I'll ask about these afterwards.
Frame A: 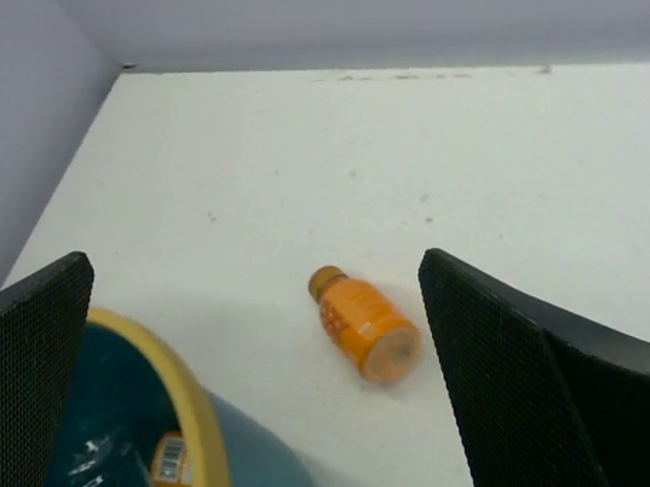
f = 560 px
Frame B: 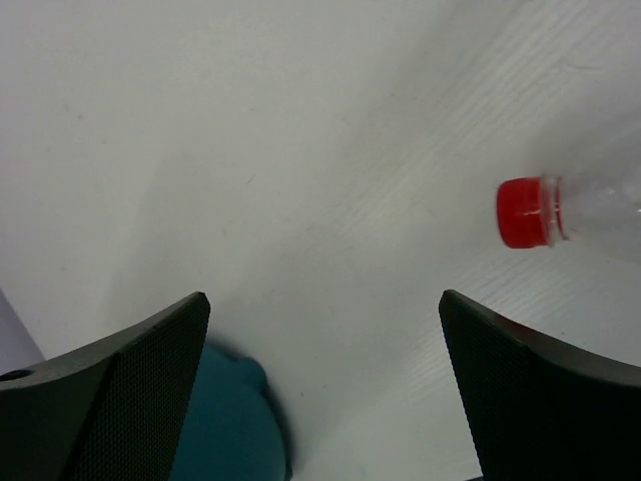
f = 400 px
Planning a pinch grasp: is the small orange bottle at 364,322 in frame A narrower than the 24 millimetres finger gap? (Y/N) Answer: N.
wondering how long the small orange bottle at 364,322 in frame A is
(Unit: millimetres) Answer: 125 millimetres.
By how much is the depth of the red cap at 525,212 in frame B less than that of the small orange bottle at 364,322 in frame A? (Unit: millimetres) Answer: 306 millimetres.
